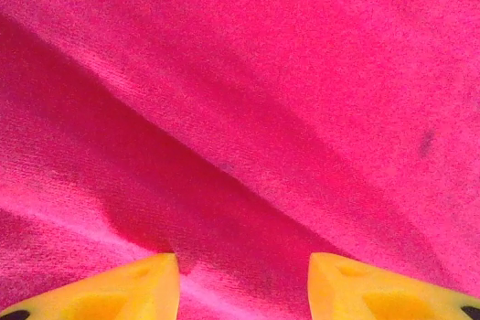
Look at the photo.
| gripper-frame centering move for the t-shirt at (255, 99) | right 0.4cm; up 3.5cm |
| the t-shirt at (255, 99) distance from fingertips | 4.9cm |
